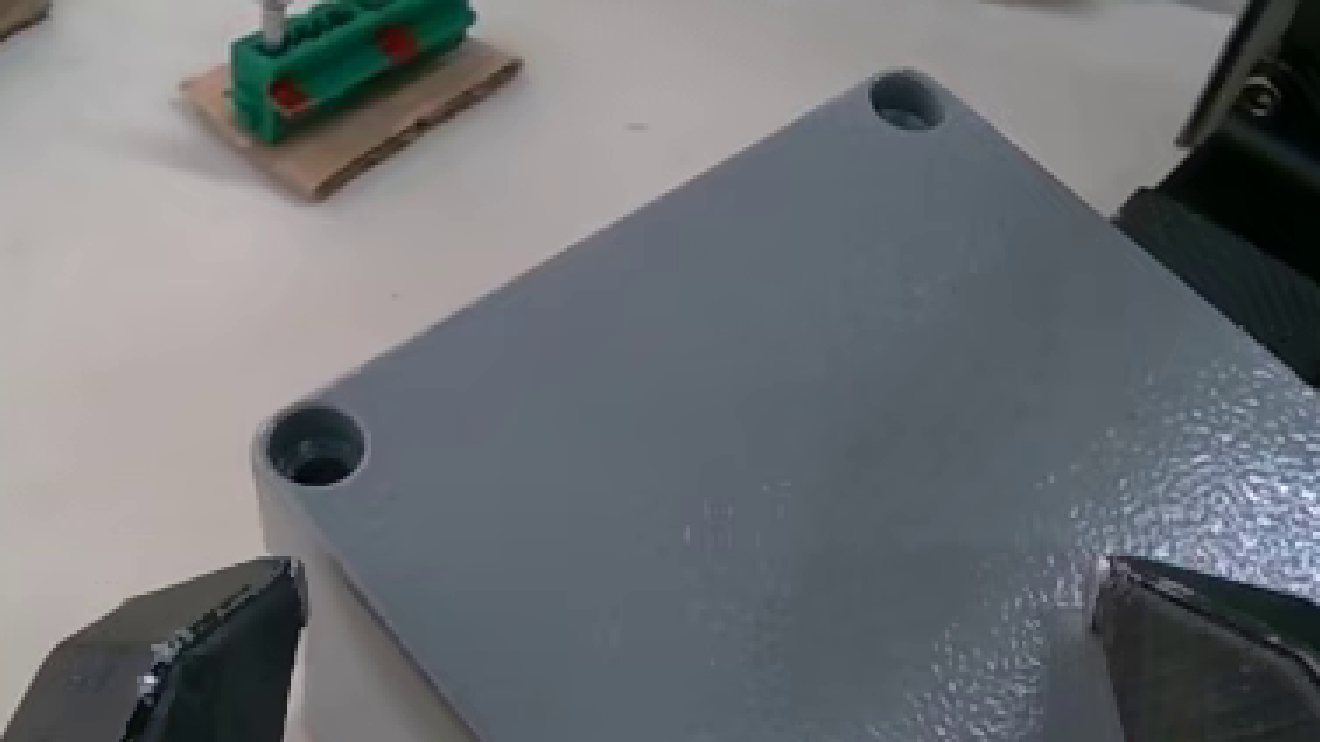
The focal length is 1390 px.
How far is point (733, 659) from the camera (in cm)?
10.4
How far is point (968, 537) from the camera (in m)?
0.110
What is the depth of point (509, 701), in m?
0.102
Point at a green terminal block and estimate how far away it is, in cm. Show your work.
Position in the image: (337, 50)
Edges: (335, 0), (377, 85)
Apparent span = √((377 - 335)² + (85 - 0)²) = 95 px
Real span ≈ 1.5 cm
Depth = focal length × real span / apparent span = 1390 × 1.5 / 95 = 21.9 cm
